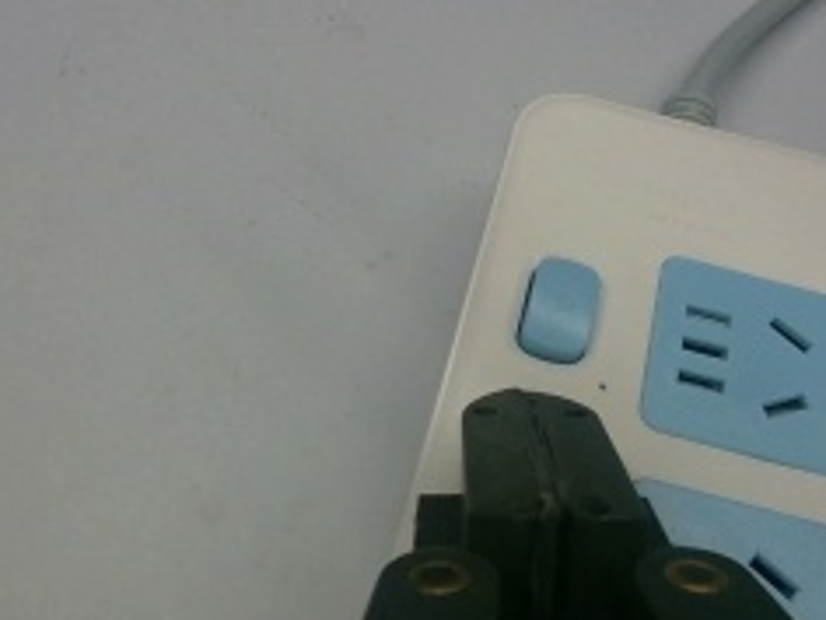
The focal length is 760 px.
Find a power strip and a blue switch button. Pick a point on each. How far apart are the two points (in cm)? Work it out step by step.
Power strip: at (673, 288), depth ≈ 12.9 cm
Blue switch button: at (558, 317), depth ≈ 12.3 cm
Offset in the image plane ≈ 2.1 cm
Depth offset = 12.9 - 12.3 = 0.6 cm
Distance = √(offset in the image plane² + depth offset²) = √(2.1² + 0.6²) = 2.2 cm
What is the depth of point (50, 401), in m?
0.143
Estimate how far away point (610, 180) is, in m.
0.138
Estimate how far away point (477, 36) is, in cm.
19.1
